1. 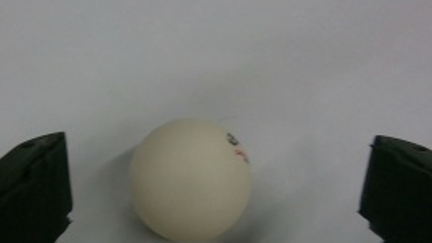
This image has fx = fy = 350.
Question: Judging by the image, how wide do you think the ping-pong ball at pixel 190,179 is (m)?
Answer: 0.036

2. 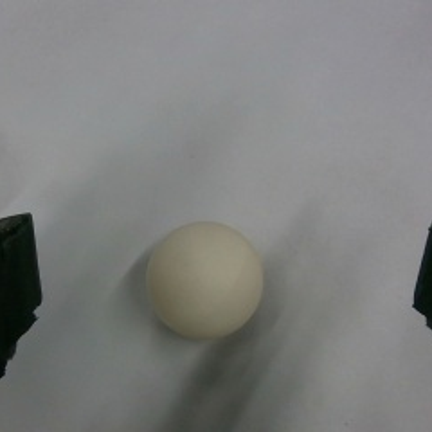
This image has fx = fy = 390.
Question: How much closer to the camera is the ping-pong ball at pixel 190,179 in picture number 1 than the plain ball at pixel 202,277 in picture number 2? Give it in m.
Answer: 0.021

